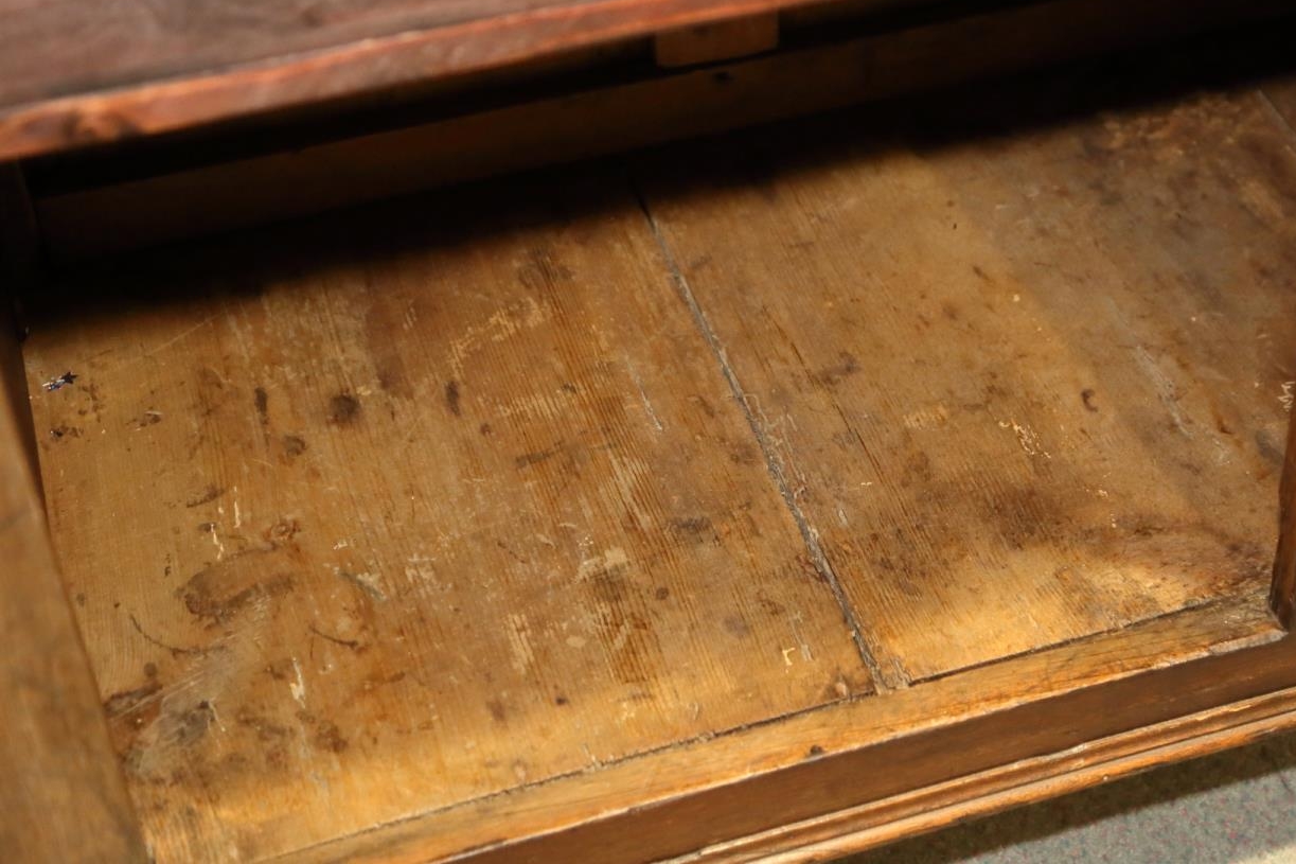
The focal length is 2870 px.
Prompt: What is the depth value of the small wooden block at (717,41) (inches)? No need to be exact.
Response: 72 in.

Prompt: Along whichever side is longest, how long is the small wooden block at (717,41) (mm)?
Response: 79 mm.

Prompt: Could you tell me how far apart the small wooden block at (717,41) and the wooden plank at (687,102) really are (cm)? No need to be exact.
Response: 5 cm.

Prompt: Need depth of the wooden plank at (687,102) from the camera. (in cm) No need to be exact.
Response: 184 cm.

